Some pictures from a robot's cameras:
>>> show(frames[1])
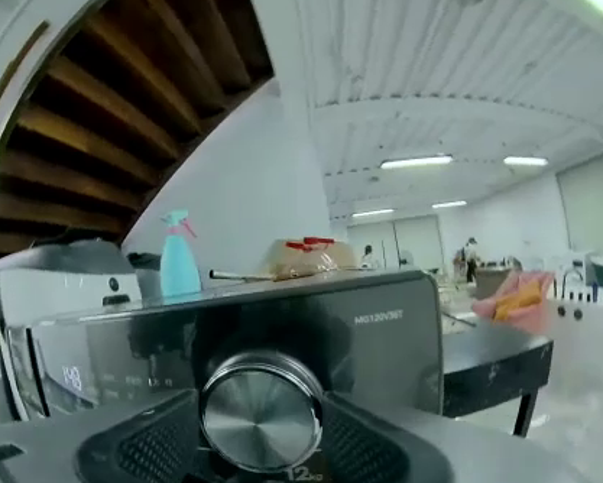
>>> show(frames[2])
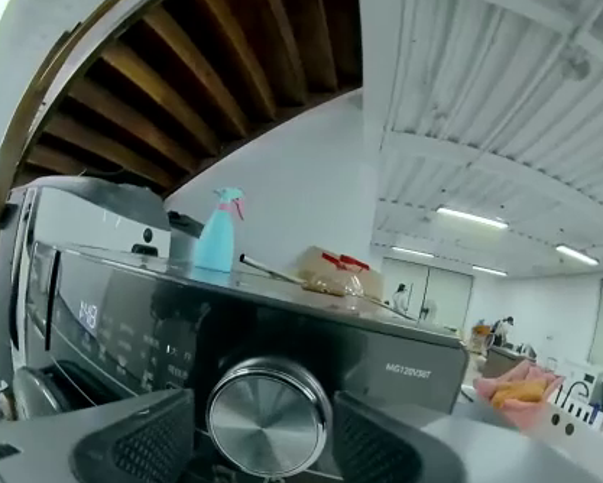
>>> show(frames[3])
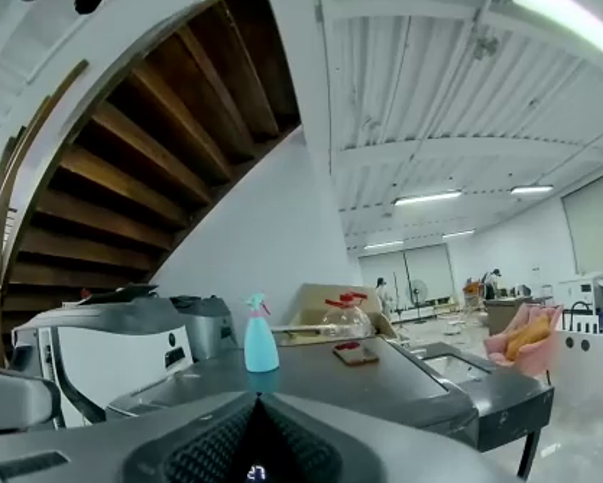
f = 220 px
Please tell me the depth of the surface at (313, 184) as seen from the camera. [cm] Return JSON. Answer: {"answer_cm": 198.6}
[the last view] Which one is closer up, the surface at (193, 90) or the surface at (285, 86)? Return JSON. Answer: {"answer": "surface at (193, 90)"}
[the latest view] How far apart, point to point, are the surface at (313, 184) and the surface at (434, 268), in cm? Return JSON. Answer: {"answer_cm": 473.4}
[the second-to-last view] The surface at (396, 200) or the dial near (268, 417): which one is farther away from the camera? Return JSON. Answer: {"answer": "surface at (396, 200)"}
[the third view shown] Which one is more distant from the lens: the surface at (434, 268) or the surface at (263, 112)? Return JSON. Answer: {"answer": "surface at (434, 268)"}
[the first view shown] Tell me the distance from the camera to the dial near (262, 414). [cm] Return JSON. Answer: {"answer_cm": 7.4}
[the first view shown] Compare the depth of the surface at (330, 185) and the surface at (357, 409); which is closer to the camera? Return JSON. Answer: {"answer": "surface at (357, 409)"}
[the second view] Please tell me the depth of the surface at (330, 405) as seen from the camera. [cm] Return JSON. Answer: {"answer_cm": 8.1}
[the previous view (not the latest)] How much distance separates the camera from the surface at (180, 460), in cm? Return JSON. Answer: {"answer_cm": 4.9}
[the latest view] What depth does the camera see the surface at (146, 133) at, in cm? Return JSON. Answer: {"answer_cm": 108.7}
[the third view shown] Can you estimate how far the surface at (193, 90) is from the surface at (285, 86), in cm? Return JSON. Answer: {"answer_cm": 77.7}
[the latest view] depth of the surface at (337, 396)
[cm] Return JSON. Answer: {"answer_cm": 28.0}
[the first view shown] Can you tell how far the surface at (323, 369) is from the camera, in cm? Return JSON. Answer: {"answer_cm": 9.3}
